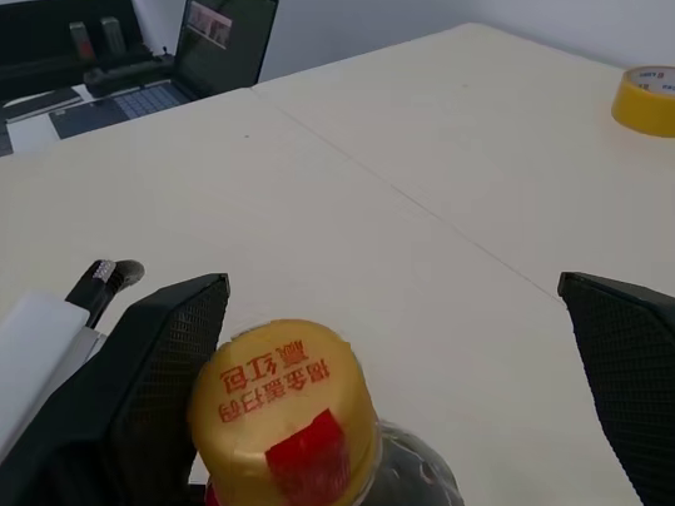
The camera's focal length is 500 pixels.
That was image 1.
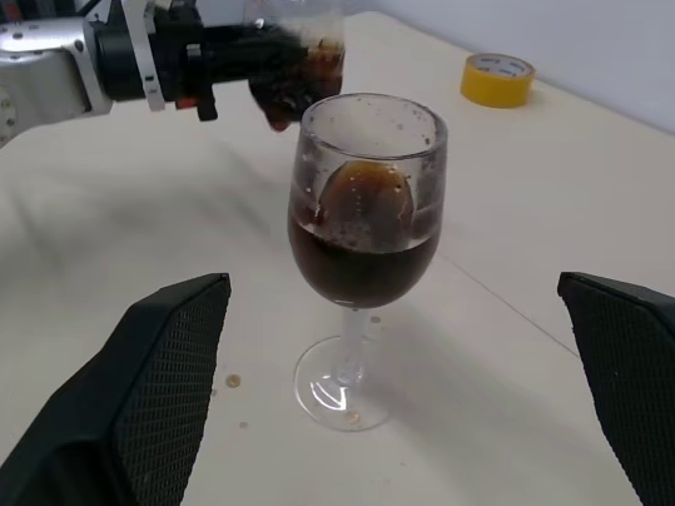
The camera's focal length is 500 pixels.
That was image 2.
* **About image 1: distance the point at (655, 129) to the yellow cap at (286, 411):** 21.6 inches
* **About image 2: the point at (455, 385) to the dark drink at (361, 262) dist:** 5.9 inches
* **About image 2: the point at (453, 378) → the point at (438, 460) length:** 2.2 inches
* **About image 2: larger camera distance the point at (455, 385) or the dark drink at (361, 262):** The point at (455, 385)
